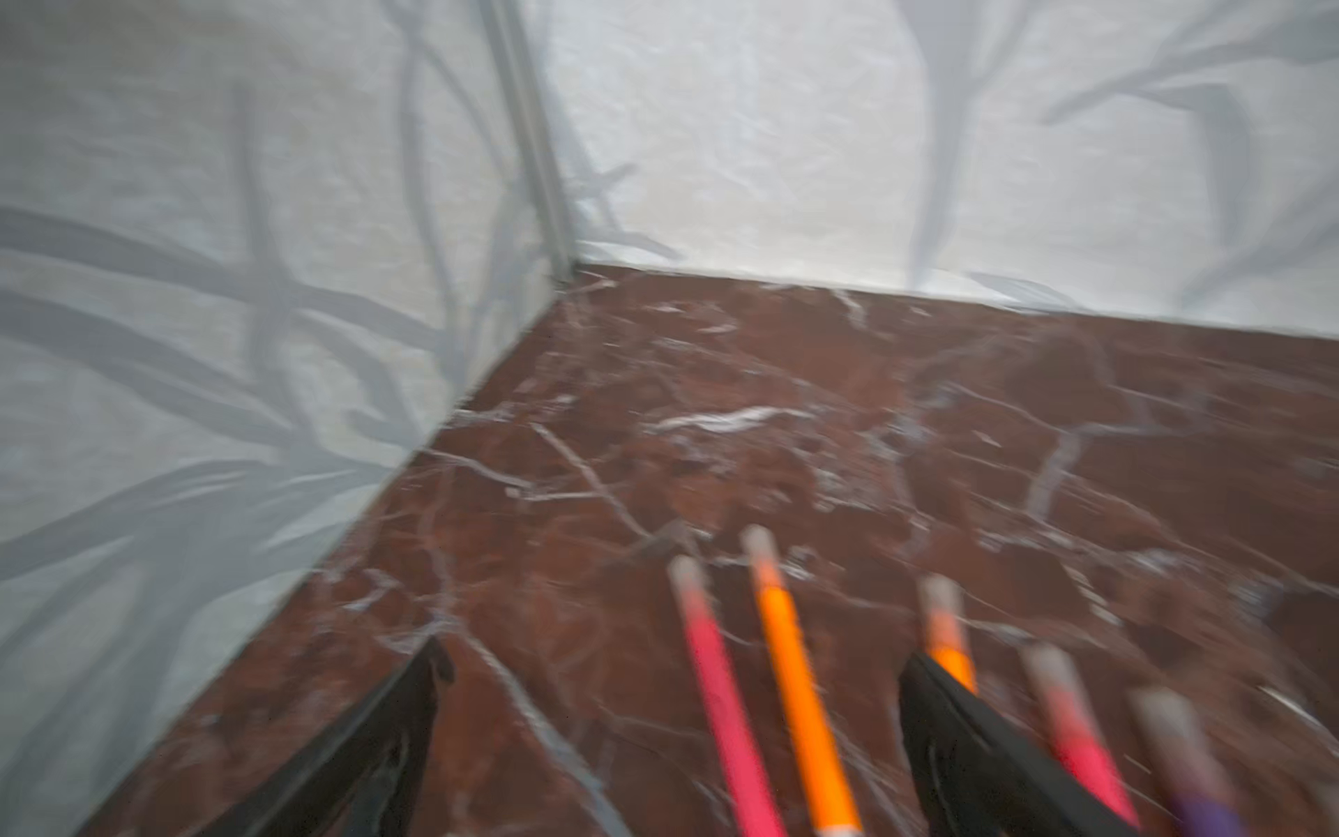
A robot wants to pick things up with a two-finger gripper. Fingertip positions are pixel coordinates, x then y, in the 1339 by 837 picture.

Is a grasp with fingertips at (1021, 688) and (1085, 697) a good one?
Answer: Yes

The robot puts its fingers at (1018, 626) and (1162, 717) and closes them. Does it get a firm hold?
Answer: No

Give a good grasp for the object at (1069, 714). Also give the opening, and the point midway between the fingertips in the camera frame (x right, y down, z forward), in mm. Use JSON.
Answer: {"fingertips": [[1013, 713], [1107, 723]], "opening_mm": 36, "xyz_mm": [171, 123, 205]}

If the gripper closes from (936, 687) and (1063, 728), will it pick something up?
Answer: No

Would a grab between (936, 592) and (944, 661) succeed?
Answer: No

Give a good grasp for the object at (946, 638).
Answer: [[904, 617], [977, 633]]

